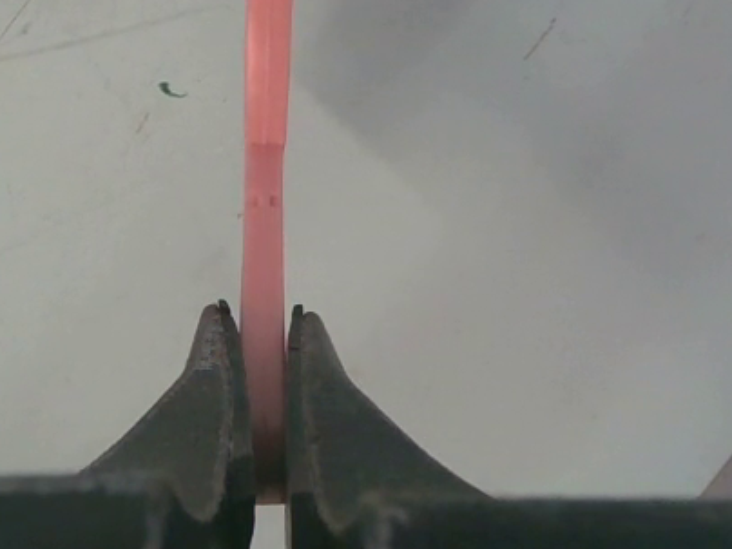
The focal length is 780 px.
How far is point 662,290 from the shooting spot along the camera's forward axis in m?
0.430

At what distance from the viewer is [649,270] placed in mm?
426

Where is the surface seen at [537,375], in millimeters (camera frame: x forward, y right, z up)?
(415, 86, -51)

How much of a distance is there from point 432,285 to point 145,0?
0.613 feet

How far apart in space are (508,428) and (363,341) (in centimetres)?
9.4

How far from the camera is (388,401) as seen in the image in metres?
0.390

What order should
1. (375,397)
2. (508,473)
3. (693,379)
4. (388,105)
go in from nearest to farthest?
(388,105) → (375,397) → (508,473) → (693,379)

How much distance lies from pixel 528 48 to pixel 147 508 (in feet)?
1.238

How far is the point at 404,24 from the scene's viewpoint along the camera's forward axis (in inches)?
14.16

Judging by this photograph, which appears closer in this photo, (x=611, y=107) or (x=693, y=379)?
(x=611, y=107)

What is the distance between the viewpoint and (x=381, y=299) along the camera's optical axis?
380mm

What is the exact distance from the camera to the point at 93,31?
0.315 metres

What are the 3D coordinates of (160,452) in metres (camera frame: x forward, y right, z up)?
(0.081, -0.022, -0.019)

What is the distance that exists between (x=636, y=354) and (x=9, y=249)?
1.046 ft

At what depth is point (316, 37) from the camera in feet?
1.138

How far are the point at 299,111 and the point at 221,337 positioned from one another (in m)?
0.242

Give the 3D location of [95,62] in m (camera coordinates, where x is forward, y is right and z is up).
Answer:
(0.318, -0.115, 0.090)

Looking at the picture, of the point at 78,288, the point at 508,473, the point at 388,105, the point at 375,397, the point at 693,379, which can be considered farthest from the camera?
the point at 693,379

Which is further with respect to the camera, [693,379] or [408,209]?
[693,379]

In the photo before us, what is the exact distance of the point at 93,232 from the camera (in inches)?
13.01

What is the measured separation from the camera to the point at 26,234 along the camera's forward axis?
0.321m

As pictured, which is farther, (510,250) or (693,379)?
(693,379)
